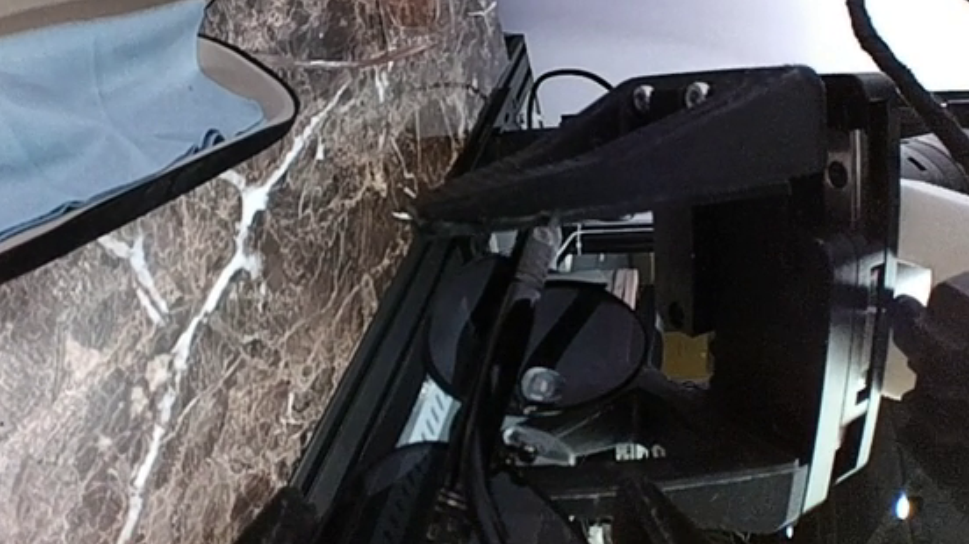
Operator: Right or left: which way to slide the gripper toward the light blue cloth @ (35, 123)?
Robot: left
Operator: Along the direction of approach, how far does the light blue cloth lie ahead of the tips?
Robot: about 5.3 centimeters
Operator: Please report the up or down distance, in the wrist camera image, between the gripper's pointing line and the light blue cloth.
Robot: up 5.4 centimeters
